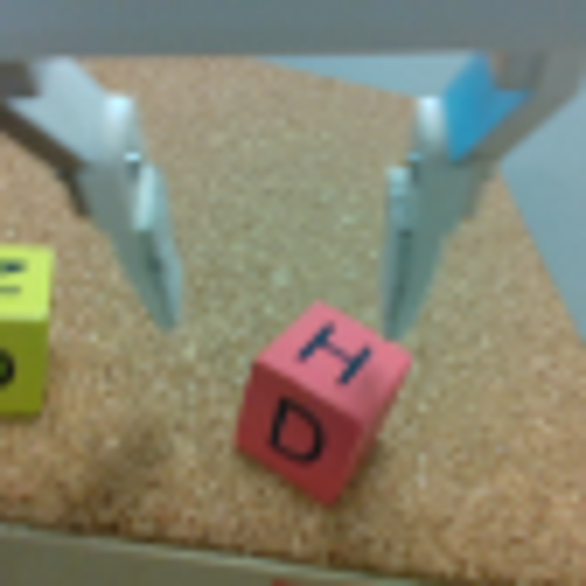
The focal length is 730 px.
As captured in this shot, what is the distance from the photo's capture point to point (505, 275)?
1.095ft

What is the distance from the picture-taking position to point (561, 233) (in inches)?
33.34

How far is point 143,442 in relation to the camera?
0.208m

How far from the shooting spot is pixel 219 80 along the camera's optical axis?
458 mm

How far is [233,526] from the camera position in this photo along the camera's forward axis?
192mm

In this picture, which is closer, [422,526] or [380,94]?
[422,526]

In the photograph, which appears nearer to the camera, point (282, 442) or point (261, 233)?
point (282, 442)

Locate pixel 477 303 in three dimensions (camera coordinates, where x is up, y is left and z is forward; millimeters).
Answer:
(-4, -75, 310)

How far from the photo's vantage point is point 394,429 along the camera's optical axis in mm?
236

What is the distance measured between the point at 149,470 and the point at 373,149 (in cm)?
26.9

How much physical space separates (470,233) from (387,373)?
0.593 ft

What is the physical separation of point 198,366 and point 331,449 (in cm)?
6.4

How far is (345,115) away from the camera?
456mm

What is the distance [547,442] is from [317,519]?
0.092 meters

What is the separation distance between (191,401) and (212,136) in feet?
0.655

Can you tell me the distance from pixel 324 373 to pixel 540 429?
0.325 ft

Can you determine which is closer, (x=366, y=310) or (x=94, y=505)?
(x=94, y=505)

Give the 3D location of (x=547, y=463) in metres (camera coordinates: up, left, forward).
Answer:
(-0.055, -0.080, 0.239)

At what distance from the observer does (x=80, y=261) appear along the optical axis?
10.66 inches

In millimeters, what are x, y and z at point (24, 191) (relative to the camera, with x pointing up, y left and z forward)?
(42, 112, 300)

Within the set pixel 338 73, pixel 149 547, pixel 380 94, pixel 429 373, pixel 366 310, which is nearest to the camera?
pixel 149 547

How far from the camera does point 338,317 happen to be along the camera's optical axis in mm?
215

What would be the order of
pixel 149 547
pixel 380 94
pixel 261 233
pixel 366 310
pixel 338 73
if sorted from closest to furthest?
pixel 149 547 < pixel 366 310 < pixel 261 233 < pixel 380 94 < pixel 338 73
